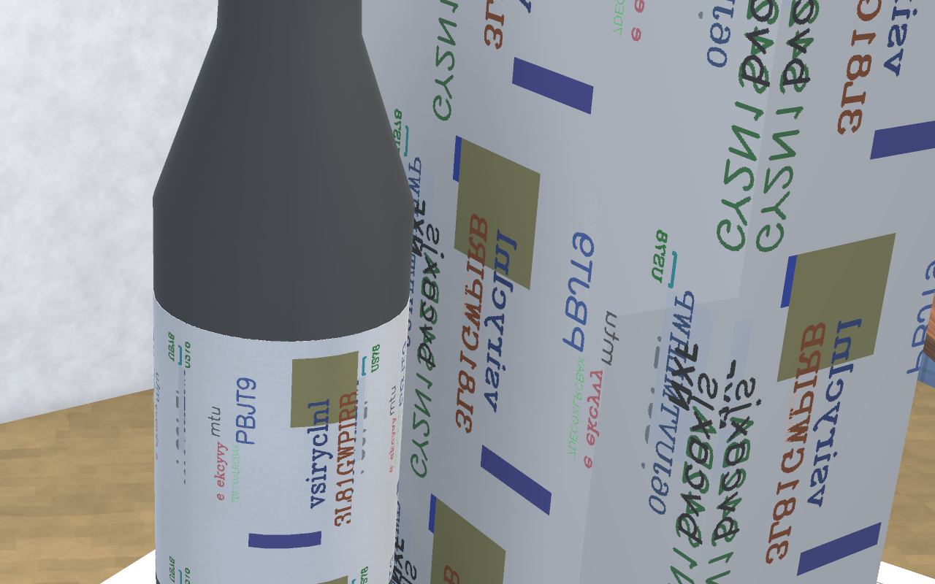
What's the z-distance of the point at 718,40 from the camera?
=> 1.0 feet.
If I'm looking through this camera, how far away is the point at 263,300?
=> 1.1 feet.
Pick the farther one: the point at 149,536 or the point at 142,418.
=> The point at 142,418.
